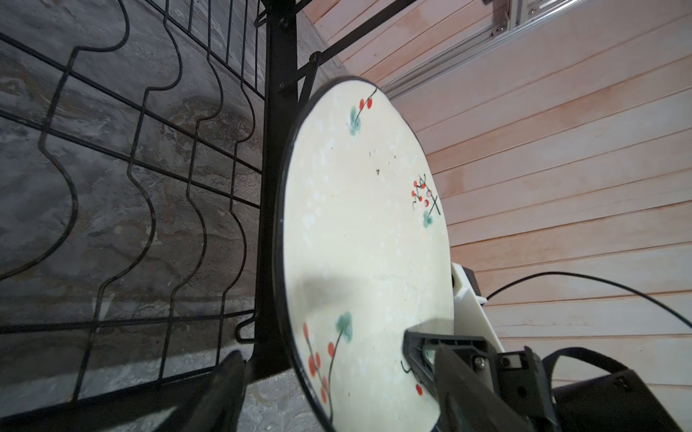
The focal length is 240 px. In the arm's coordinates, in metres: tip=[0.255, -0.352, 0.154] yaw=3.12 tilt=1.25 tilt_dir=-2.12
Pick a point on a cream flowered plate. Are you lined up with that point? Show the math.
Cream flowered plate: pixel (363, 281)
Where the gripper would land if lowered vertically: (332, 363)
Offset right in the picture ≈ 0.033 m
Offset up in the picture ≈ 0.039 m
Picture right, in the arm's axes = (cos(yaw), sin(yaw)) = (cos(3.12), sin(3.12)) = (-1.000, 0.022)
Picture up, in the arm's axes = (-sin(yaw), cos(yaw)) = (-0.022, -1.000)
Move = offset right × picture right + offset up × picture up = 0.033 × (-1.000, 0.022) + 0.039 × (-0.022, -1.000) = (-0.034, -0.038) m
Goal = tip + move = (0.255, -0.352) + (-0.034, -0.038) = (0.221, -0.390) m
Distance to move = √((-0.034)² + (-0.038)²) = 0.051 m
Lined up (within 0.02 m)? 0.051 ≥ 0.02, so no
